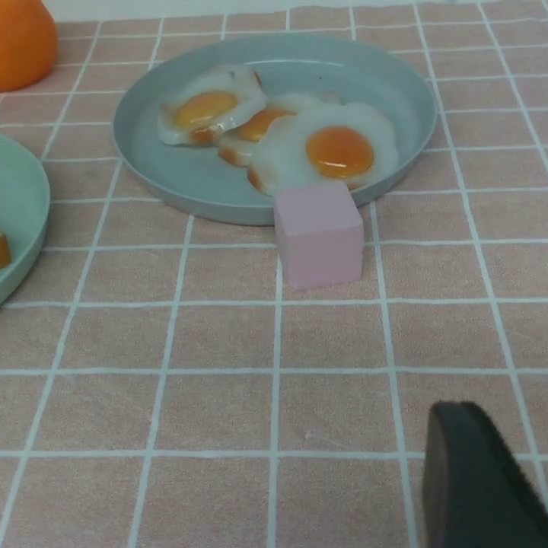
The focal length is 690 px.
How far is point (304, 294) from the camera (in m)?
0.32
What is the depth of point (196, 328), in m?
0.31
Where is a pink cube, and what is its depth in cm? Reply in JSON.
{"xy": [317, 214], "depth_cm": 30.6}
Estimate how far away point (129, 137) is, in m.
0.41
